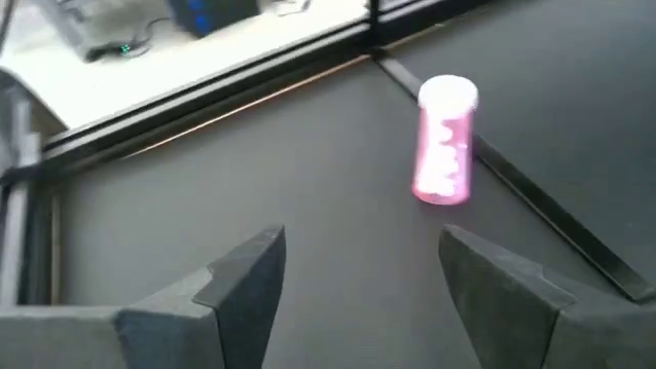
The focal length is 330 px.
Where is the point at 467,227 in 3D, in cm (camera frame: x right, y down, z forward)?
(6.2, 1.9, 14.7)

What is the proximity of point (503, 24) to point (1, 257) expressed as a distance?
0.327 meters

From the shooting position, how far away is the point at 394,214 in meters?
0.157

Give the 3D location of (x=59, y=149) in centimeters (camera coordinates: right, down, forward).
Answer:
(-15.5, -2.0, 19.1)

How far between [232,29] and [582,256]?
2.260 metres

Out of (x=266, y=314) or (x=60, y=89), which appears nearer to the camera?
(x=266, y=314)

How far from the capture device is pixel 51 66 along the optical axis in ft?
6.710

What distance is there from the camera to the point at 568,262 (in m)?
0.133

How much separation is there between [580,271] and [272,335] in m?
0.124

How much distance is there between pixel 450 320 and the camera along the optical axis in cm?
12.5

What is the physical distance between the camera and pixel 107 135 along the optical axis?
0.197 metres

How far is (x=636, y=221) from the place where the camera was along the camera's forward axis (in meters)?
0.139

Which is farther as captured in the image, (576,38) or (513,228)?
(576,38)

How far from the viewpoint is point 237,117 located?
8.49 inches

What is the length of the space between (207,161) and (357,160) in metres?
0.087

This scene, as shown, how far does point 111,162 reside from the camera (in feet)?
0.664

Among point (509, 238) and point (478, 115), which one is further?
point (478, 115)

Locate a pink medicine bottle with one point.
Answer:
[444,143]
